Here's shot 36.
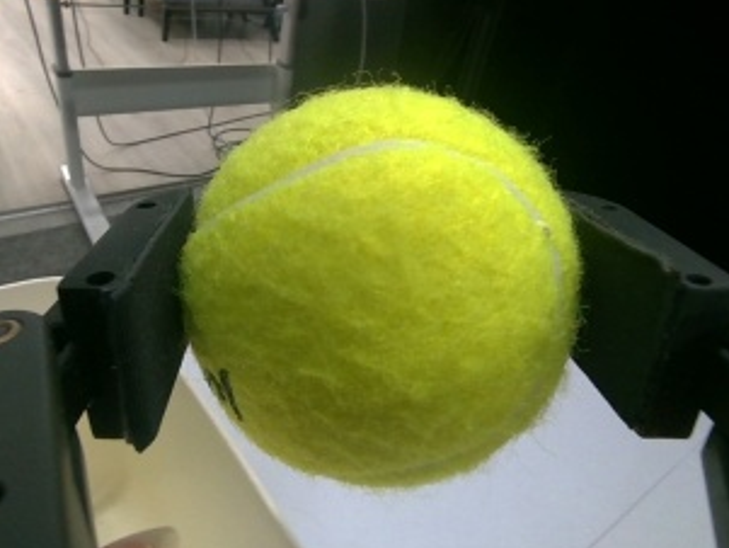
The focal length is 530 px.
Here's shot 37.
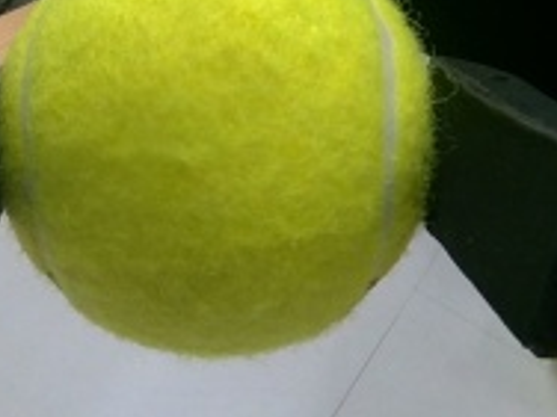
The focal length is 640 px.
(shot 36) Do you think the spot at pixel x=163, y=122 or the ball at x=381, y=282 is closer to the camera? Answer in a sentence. The ball at x=381, y=282 is closest.
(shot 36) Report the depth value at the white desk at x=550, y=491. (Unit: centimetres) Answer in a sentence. Its depth is about 35.1 cm.
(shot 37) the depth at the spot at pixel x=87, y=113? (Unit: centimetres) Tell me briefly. Approximately 7.8 cm.
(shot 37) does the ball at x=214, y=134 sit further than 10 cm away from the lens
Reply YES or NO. NO.
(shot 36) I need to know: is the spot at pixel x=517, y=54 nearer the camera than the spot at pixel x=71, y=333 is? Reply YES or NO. NO.
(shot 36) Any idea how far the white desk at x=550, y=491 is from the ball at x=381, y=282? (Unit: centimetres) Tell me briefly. Straight line: 33.6 cm.
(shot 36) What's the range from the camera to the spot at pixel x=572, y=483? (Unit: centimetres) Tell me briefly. Roughly 36.0 cm.
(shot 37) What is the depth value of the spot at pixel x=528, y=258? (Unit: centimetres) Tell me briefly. Approximately 8.6 cm.
